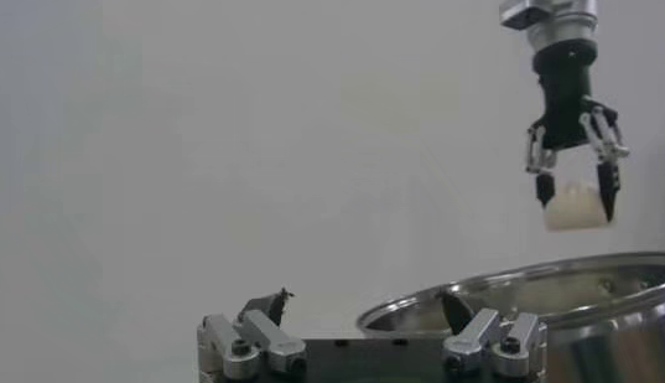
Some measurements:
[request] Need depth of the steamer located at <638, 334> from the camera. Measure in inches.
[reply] Depth: 9.3in.
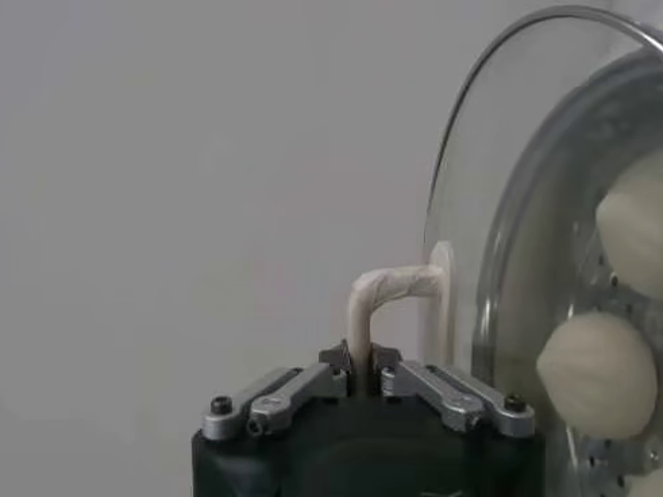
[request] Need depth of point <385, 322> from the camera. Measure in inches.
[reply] Depth: 20.8in.
